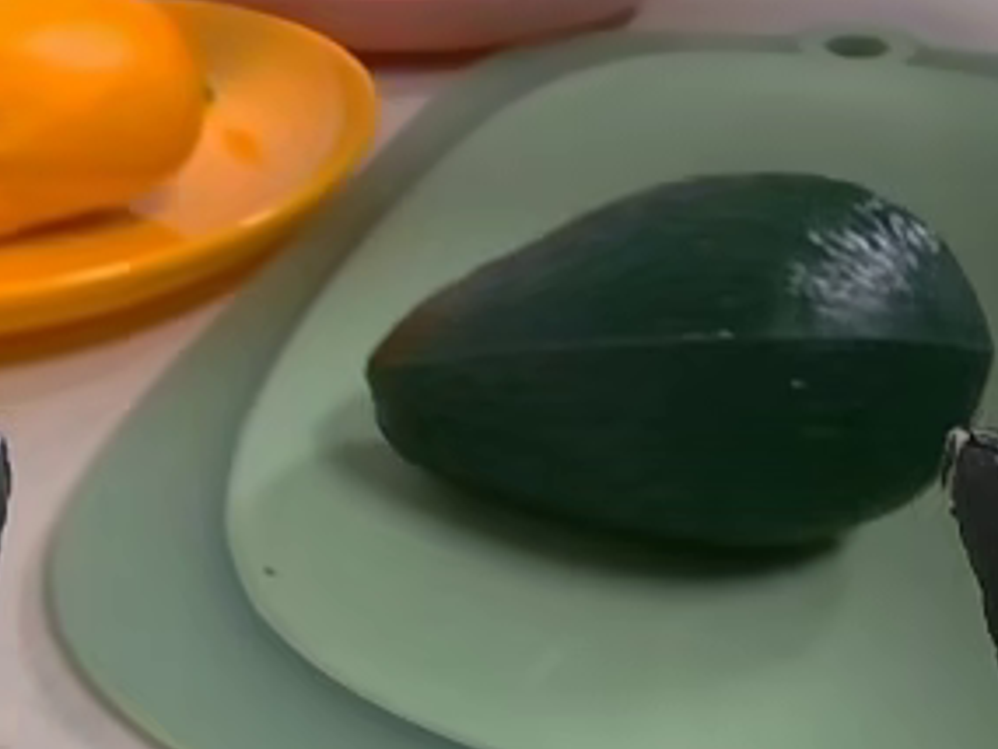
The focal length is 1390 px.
Could you estimate the x, y, z coordinates of the avocado relative to the camera? I'd like them in inches, and the axes are x right, y down, z forward. Answer: (1.8, 0.0, 7.4)
